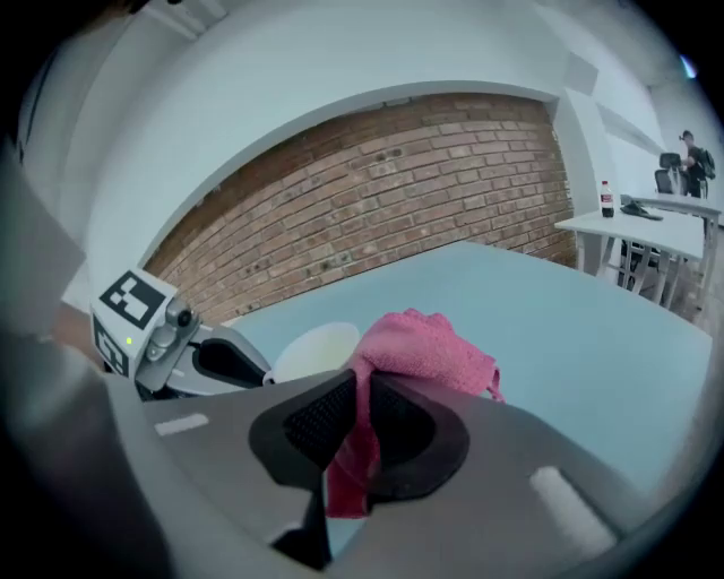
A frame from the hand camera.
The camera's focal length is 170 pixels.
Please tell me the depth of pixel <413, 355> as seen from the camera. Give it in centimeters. 9.7
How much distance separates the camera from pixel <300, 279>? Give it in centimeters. 76.4
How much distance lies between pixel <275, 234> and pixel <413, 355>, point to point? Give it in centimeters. 79.4
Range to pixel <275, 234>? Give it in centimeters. 70.0
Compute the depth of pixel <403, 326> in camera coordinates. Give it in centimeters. 10.3
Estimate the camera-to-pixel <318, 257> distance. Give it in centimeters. 72.8
